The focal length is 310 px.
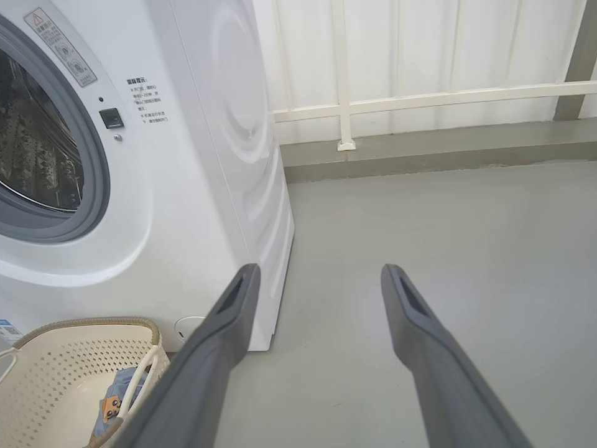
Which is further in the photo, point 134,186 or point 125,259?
point 125,259

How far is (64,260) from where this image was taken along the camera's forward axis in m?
0.505

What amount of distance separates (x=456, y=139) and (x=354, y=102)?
41.2 centimetres

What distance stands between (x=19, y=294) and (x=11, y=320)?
9.9cm

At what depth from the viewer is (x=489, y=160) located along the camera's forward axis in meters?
1.046

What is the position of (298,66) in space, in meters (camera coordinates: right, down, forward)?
(0.000, -0.548, 1.074)

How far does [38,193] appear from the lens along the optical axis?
548 mm

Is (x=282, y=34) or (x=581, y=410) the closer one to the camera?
(x=581, y=410)

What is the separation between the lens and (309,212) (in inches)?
39.53

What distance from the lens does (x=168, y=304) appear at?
517 mm

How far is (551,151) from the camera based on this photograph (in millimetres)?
995

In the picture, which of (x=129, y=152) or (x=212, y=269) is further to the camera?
(x=212, y=269)

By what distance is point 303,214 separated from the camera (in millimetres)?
996

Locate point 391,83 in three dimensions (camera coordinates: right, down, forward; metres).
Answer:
(0.331, -0.497, 1.077)

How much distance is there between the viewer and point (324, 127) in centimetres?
122.3

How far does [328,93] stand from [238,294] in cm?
113.8

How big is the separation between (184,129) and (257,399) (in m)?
0.441
